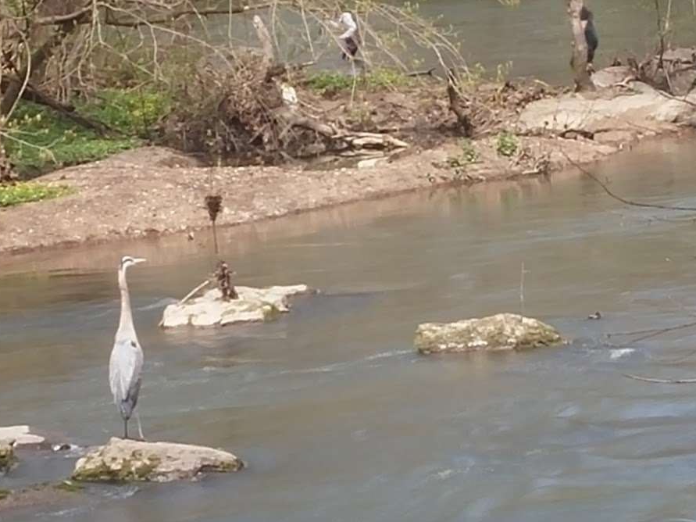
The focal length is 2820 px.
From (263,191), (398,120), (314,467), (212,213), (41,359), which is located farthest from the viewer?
(398,120)

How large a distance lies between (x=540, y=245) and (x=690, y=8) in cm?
3747

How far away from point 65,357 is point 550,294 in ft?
14.1

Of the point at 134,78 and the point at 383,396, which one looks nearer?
the point at 383,396

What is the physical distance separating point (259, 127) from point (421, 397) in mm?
19938

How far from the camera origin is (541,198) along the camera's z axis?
33.1 meters

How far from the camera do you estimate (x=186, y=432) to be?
18384mm

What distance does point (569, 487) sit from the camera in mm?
15380

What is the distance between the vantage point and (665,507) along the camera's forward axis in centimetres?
1453

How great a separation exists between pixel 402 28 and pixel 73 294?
10081 mm

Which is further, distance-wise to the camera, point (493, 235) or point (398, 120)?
point (398, 120)

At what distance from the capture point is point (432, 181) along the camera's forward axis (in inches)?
1410

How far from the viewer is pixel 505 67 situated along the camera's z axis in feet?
162

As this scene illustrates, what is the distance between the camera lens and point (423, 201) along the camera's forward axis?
112 feet

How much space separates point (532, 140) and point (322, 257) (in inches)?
370

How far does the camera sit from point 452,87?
38.4 meters

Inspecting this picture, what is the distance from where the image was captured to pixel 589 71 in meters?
43.6

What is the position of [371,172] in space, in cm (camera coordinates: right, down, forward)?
(30, -114, 3631)

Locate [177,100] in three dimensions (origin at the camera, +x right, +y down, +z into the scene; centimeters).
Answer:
(-237, -224, 3933)

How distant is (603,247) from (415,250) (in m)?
2.33

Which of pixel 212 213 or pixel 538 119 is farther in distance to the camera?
pixel 538 119

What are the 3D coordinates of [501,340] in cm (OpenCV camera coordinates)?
(113, 58, 2072)

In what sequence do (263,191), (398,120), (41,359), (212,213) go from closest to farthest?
(41,359), (212,213), (263,191), (398,120)
